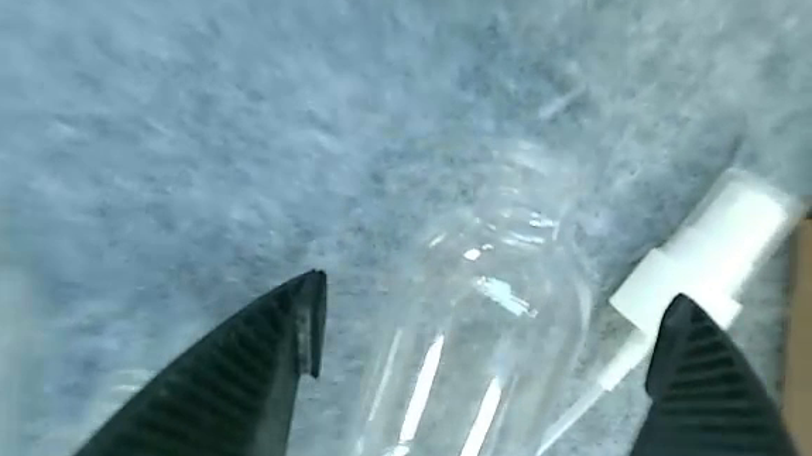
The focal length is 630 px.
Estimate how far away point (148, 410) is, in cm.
8.9
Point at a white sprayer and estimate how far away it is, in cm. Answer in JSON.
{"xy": [706, 249], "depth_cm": 13.9}
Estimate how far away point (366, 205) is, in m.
0.15
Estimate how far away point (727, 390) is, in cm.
9.0
